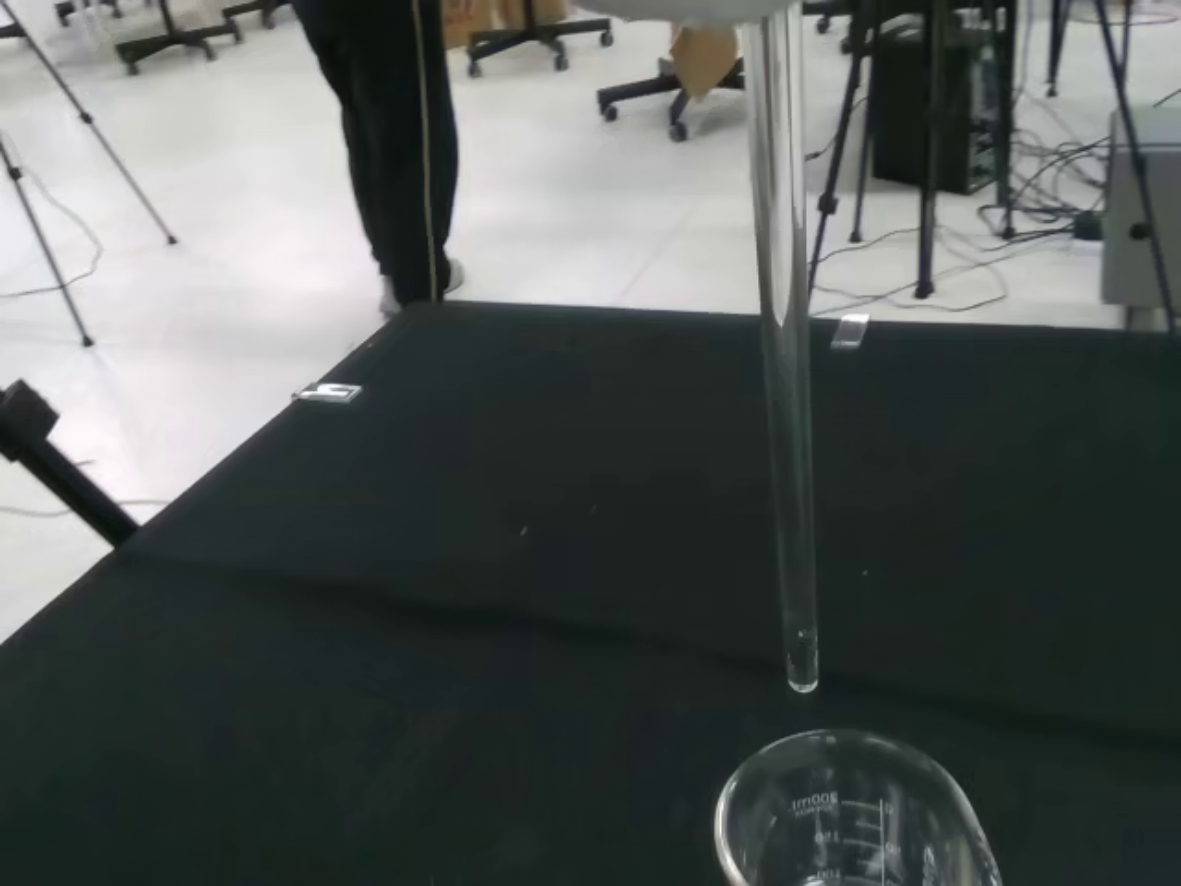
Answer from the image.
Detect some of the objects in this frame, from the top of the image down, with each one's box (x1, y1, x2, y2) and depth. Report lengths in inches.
1. black tripod: [467, 0, 614, 78]; 181.5 in
2. black computer tower: [869, 17, 998, 194]; 103.6 in
3. cardboard box: [670, 28, 738, 98]; 129.3 in
4. office chair base: [596, 61, 746, 144]; 149.8 in
5. clear glass beaker: [714, 731, 1002, 886]; 12.9 in

